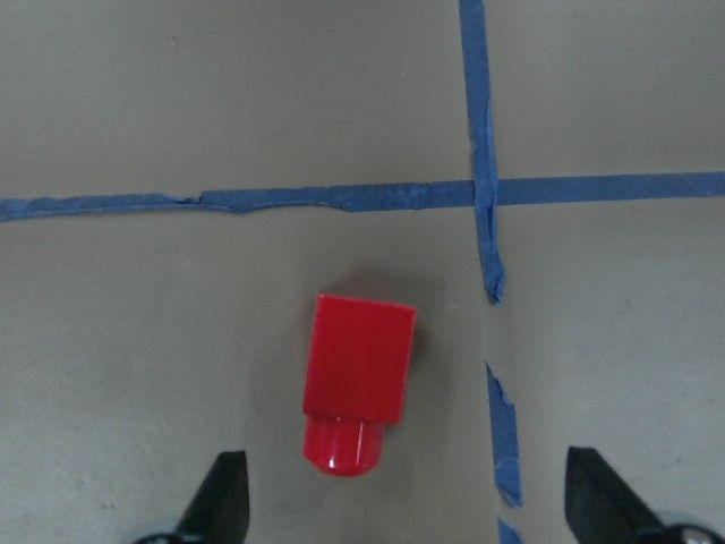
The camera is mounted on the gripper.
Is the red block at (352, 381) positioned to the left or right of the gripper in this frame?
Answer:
left
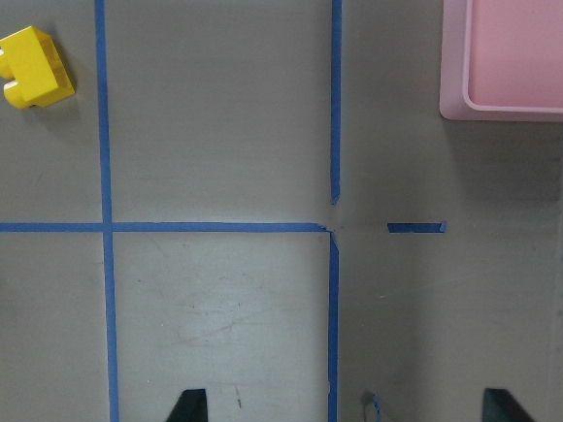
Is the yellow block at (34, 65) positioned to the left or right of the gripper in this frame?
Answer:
left
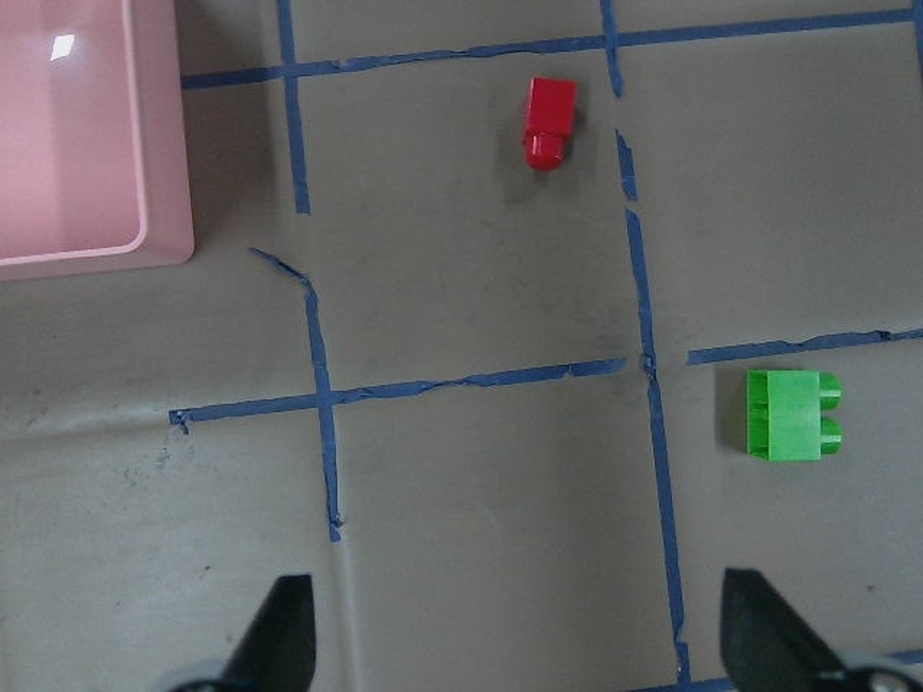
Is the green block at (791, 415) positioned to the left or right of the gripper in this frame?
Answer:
right
